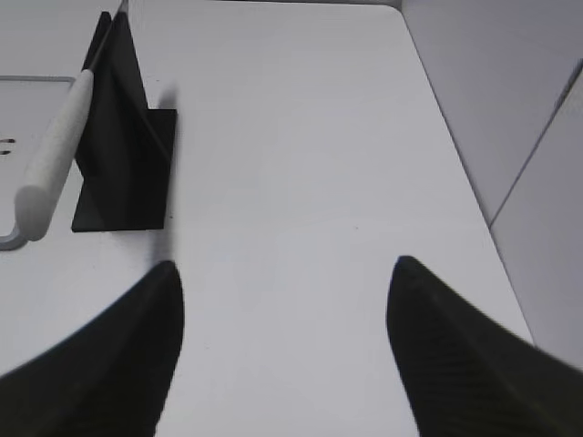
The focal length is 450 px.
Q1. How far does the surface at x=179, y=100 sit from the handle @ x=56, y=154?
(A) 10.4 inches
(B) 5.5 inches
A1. A

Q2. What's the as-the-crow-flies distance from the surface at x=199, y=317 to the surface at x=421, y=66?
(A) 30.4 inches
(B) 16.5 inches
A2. B

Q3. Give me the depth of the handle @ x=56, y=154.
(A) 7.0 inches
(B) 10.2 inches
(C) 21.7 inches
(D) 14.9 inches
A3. B

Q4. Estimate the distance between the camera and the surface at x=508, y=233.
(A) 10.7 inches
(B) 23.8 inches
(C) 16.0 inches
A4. C

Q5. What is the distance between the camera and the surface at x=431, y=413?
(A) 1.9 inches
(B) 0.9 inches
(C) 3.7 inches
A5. C

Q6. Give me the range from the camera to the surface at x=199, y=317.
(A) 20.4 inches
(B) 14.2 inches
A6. B

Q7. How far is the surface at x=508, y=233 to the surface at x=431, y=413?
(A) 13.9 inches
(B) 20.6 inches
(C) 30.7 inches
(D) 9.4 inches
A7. A

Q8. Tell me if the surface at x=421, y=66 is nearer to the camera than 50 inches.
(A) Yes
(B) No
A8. A

